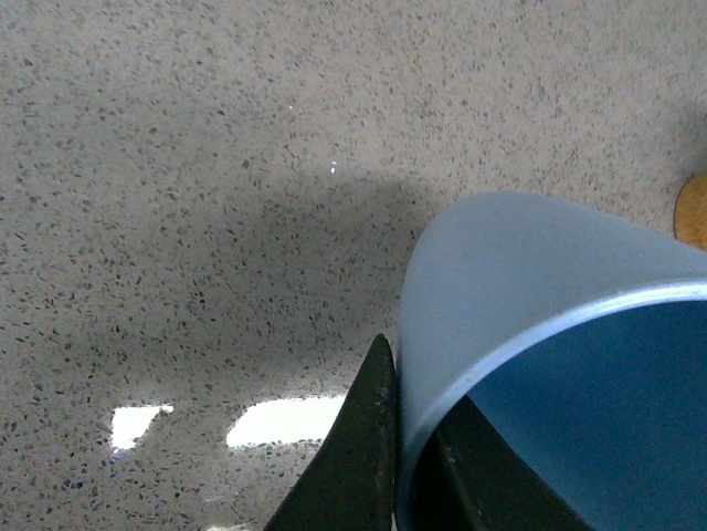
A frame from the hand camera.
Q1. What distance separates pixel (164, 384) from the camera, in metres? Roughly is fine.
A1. Close to 0.18 m.

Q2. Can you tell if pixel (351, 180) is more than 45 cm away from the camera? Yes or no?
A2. No.

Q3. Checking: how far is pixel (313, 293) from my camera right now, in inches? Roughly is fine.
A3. About 8 in from the camera.

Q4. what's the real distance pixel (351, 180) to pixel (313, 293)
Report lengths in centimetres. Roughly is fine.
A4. approx 6 cm

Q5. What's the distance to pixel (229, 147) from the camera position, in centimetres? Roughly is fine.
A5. It's roughly 19 cm from the lens.

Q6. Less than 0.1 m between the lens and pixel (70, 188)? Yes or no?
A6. No.

